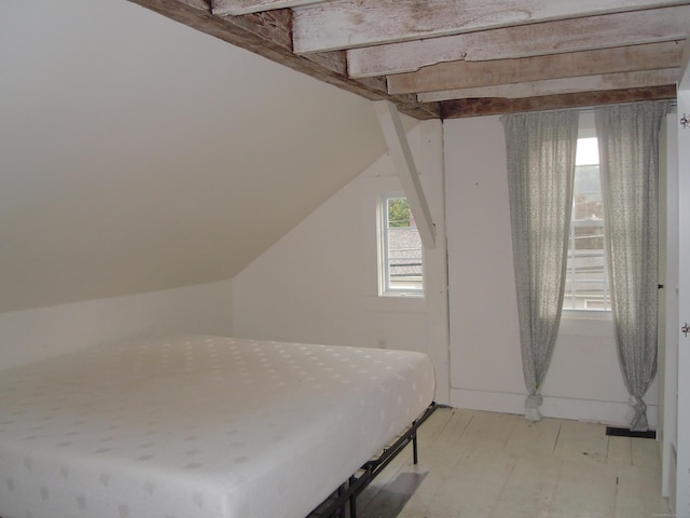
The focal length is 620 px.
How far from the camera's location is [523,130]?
4445mm

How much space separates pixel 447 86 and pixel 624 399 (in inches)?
101

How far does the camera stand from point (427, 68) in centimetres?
351

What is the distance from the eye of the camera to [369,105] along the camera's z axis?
416 cm

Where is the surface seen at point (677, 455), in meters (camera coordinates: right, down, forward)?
(1.52, 0.90, 2.81)

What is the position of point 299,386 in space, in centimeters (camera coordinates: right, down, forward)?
(-23, 63, 306)

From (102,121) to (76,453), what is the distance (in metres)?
1.35

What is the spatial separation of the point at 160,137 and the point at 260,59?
2.00 ft

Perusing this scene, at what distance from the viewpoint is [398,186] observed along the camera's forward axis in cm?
512

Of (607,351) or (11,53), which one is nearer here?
(11,53)

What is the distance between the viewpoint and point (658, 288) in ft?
13.0

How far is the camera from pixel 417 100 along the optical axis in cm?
410

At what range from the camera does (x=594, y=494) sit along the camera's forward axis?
130 inches

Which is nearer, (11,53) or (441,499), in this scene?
(11,53)

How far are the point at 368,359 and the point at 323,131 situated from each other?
60.8 inches

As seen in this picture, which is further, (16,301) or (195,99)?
(16,301)

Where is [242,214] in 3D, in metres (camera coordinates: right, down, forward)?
(-0.75, -0.33, 4.52)

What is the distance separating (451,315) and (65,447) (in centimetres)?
321

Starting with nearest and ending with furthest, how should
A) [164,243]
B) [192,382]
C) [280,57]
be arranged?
[280,57]
[192,382]
[164,243]

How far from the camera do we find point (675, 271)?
10.4 feet

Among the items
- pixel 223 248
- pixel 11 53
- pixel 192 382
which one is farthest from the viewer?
pixel 223 248

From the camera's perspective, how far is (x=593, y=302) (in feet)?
14.6

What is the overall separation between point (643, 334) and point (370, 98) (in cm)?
241
